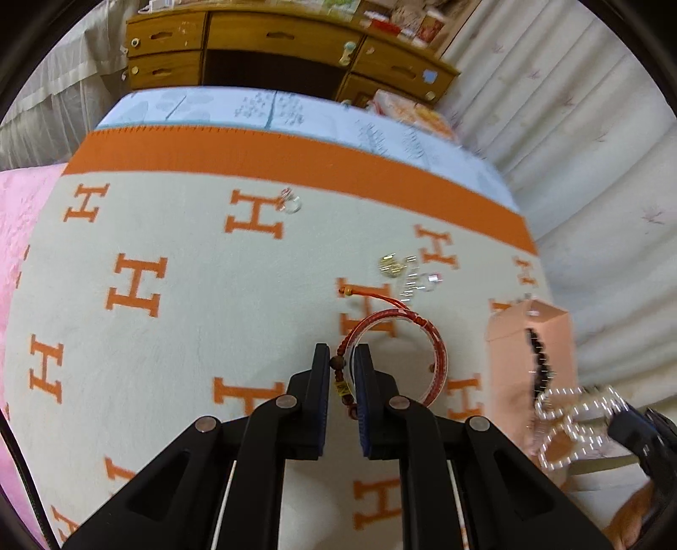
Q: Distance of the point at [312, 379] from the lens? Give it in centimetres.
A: 9.2 centimetres
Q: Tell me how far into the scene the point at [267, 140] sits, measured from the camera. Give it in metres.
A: 0.233 metres
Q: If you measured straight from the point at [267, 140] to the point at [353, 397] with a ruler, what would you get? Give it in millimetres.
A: 249 millimetres
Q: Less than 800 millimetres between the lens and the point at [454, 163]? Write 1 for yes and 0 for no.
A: 1
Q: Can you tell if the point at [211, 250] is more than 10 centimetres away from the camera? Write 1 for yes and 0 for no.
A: 1
